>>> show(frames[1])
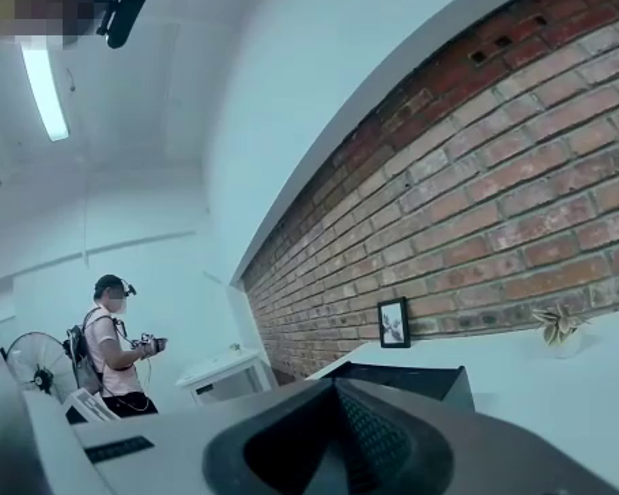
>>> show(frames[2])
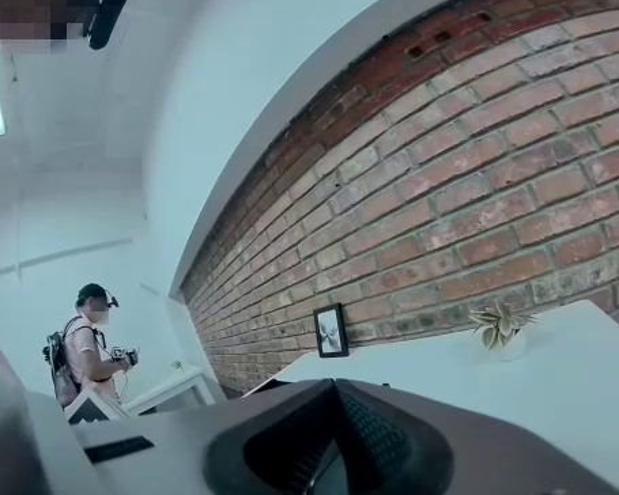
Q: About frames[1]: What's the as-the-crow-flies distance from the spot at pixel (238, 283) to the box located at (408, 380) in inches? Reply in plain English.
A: Estimated: 84.1 inches.
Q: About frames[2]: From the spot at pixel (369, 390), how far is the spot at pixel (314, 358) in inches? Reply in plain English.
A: Straight line: 23.2 inches.
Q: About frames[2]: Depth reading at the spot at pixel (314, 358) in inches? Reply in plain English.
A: The depth is 23.5 inches.
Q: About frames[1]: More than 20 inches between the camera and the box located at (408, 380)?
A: no
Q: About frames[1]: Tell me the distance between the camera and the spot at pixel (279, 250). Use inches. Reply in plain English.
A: 49.7 inches or so.
